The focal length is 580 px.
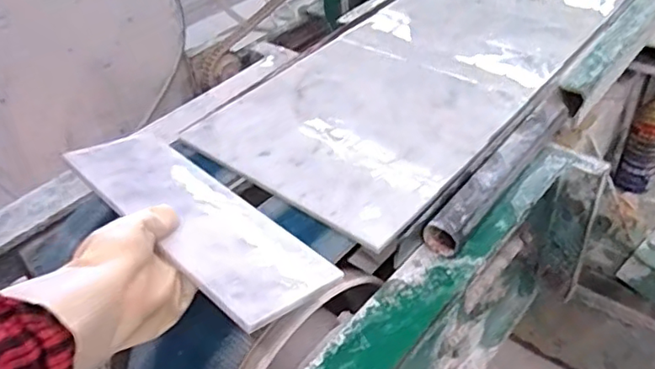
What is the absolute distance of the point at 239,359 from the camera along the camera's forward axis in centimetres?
50.1

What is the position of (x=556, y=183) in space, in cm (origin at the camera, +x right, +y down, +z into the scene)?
(26.4, -0.1, 67.5)

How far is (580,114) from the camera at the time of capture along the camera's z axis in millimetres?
762

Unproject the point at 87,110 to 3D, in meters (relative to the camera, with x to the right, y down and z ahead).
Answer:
(-0.693, -0.213, 1.690)

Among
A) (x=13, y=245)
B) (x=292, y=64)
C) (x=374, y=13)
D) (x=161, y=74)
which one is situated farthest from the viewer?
(x=161, y=74)

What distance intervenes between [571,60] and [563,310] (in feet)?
1.82

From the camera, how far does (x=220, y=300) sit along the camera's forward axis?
17.62 inches

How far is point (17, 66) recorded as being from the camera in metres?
1.50

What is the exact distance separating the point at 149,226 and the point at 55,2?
1157 millimetres

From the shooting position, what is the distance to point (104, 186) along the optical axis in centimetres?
56.3

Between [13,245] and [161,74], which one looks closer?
[13,245]

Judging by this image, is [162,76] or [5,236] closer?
[5,236]

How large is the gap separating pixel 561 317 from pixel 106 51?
1290 mm

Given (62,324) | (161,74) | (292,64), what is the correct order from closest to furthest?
(62,324)
(292,64)
(161,74)

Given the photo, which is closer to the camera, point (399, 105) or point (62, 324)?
point (62, 324)

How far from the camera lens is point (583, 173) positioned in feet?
2.16

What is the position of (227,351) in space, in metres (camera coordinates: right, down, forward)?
(-0.086, 0.144, 0.505)

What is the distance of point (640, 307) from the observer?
1023 millimetres

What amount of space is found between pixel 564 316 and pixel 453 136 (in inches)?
25.44

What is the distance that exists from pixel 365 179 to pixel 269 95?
206mm

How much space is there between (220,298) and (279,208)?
0.586 feet

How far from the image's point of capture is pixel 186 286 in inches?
19.23

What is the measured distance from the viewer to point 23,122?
5.458 feet
